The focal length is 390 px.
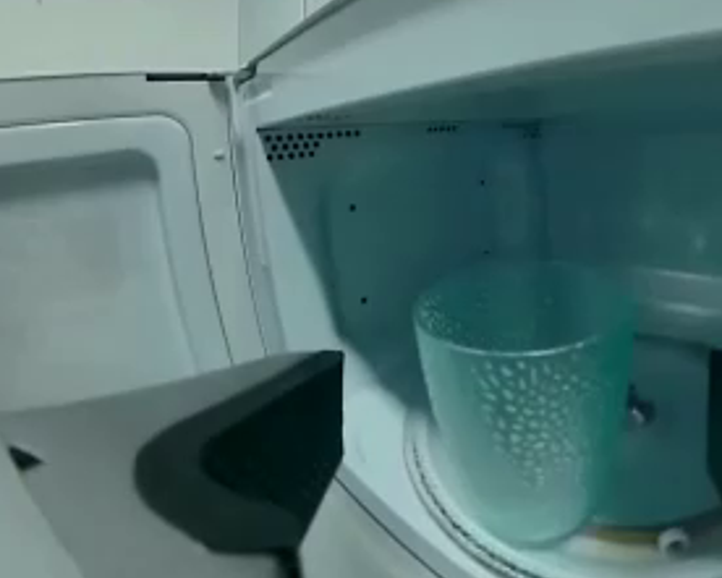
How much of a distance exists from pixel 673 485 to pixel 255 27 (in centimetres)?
266.6

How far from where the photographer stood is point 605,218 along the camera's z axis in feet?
0.987

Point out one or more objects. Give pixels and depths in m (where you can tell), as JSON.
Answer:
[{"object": "translucent green dimpled cup", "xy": [527, 396], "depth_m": 0.106}, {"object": "glass turntable", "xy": [684, 534]}]

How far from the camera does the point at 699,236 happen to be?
9.28 inches

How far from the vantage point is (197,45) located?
93.52 inches

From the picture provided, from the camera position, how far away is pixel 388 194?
0.262m

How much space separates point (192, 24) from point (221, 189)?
9.416 ft

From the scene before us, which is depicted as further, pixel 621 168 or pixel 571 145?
pixel 571 145

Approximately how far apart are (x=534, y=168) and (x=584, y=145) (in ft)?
0.172

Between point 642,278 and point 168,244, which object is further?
point 642,278

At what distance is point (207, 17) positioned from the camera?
2335 mm

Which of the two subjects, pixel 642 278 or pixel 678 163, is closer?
pixel 678 163

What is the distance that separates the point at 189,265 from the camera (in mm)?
217

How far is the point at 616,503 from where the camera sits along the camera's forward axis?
14.8 centimetres

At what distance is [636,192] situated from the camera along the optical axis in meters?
0.267

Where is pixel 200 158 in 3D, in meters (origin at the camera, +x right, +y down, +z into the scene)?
(-0.085, -0.061, 0.202)

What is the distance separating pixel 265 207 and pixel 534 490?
179 millimetres

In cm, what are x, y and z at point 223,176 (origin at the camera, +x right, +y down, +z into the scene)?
(-7.4, -5.5, 21.0)
